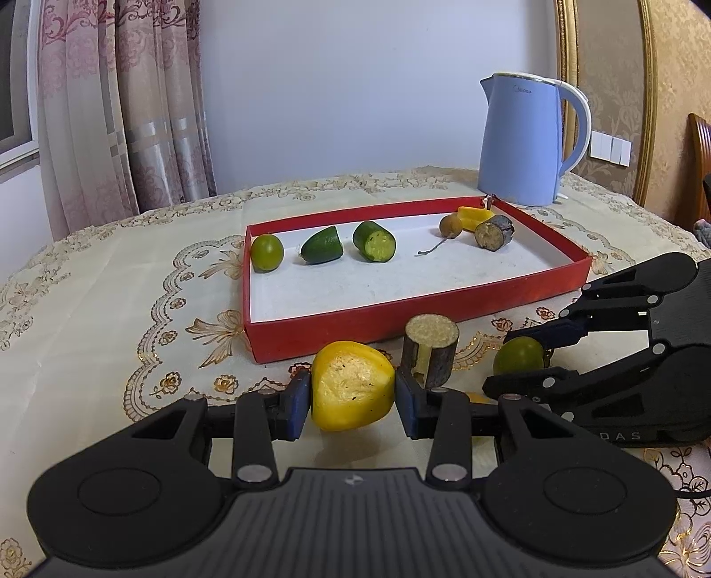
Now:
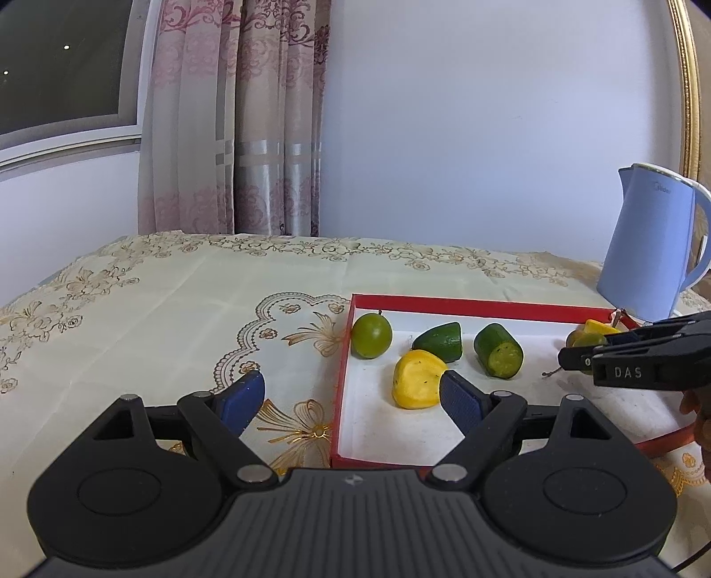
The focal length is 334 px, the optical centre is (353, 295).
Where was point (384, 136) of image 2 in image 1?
[263, 92]
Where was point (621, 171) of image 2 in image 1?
[482, 82]
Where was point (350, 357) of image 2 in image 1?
[253, 272]
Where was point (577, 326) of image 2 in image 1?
[449, 214]
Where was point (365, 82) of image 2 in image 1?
[239, 46]
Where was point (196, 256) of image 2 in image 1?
[113, 239]
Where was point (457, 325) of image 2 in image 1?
[333, 227]
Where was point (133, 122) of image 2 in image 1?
[29, 139]
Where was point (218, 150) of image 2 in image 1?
[111, 142]
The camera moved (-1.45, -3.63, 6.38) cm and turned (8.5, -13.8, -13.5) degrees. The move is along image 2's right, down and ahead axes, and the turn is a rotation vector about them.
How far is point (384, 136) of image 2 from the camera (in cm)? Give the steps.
Match in image 1: (263, 92)
Lens distortion: too large to triangulate
Depth by eye ≈ 111.0 cm
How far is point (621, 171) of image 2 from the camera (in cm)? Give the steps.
Match in image 1: (482, 82)
Lens distortion: too large to triangulate
Depth by eye ≈ 37.8 cm
